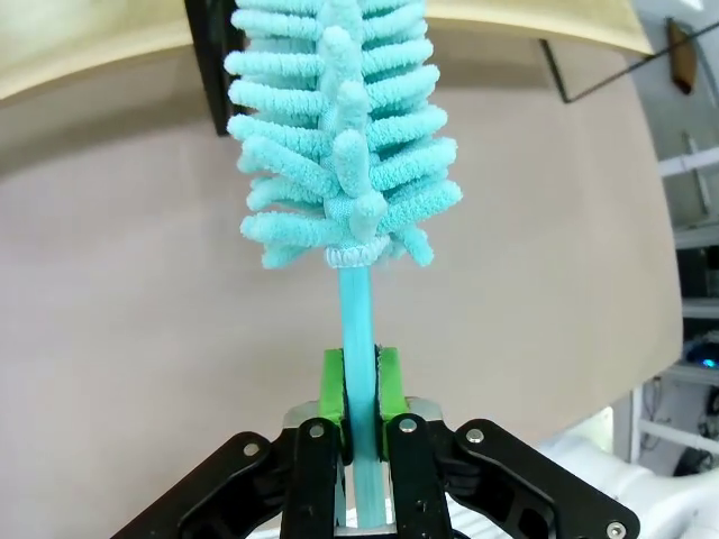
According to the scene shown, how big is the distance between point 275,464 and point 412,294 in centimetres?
30.6

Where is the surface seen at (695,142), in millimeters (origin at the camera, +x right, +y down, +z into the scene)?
(2007, -801, 1753)

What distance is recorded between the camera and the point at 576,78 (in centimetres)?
45.8

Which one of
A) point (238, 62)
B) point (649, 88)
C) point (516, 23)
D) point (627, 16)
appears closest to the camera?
point (238, 62)

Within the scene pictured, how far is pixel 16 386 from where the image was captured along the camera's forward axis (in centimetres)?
29.7

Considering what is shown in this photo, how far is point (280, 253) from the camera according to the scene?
12.2cm

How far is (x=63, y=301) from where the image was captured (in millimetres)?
315

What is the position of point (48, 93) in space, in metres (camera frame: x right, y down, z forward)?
(-0.324, -0.189, 0.305)

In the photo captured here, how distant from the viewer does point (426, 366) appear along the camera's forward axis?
15.65 inches

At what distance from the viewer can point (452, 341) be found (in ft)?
1.328

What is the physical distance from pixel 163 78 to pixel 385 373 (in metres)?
0.370

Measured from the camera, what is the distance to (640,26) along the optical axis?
0.970 ft

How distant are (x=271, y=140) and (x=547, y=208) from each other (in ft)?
1.376

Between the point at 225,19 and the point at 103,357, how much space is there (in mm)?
306

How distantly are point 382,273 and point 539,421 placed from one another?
26.3 cm

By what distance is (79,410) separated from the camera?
1.036 feet

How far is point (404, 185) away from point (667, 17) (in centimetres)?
296.3

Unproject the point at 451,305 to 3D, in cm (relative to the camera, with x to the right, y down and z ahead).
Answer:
(9.2, 3.0, 40.5)

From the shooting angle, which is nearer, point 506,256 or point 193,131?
point 193,131

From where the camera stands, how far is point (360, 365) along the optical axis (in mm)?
120

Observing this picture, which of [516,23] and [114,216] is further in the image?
[114,216]

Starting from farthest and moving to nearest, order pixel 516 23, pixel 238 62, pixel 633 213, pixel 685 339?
pixel 685 339 → pixel 633 213 → pixel 516 23 → pixel 238 62
